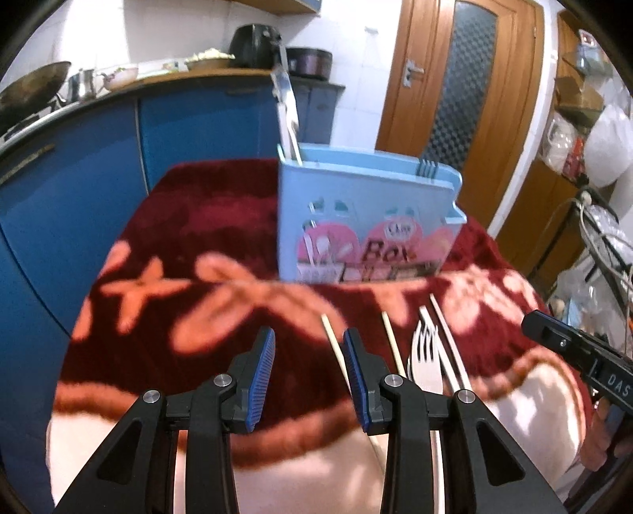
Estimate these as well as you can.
Between the light blue utensil box at x=367, y=222 and the spot at x=260, y=116, the one closer to the camera is the light blue utensil box at x=367, y=222.
Along the camera's viewing axis, the white fork at x=425, y=356 is 17 cm out.
Weighing the spot at x=469, y=104 against the spot at x=387, y=335 for camera distance, the nearer is the spot at x=387, y=335.
The depth gap between the spot at x=285, y=102 and the farther spot at x=139, y=249 is 5 cm.
Along the camera's viewing axis, the spot at x=258, y=473 is 10 cm out.
